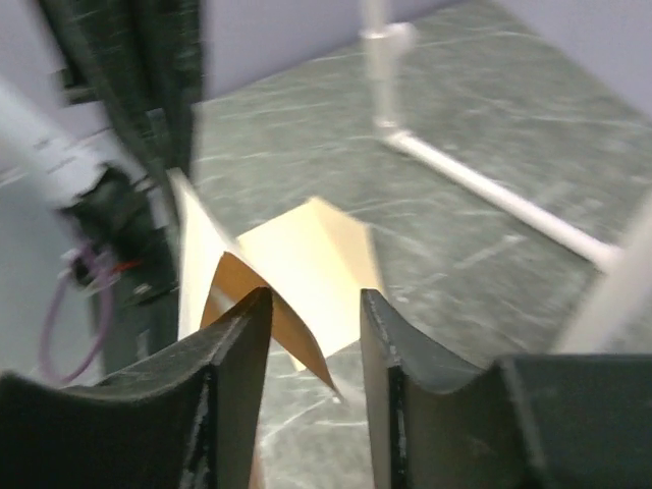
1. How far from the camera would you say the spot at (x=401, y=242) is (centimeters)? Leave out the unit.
58
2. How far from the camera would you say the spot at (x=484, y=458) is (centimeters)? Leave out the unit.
4
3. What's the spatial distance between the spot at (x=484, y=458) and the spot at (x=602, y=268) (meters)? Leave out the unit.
0.56
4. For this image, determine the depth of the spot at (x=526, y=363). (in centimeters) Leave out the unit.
3
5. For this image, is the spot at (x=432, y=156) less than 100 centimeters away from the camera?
yep
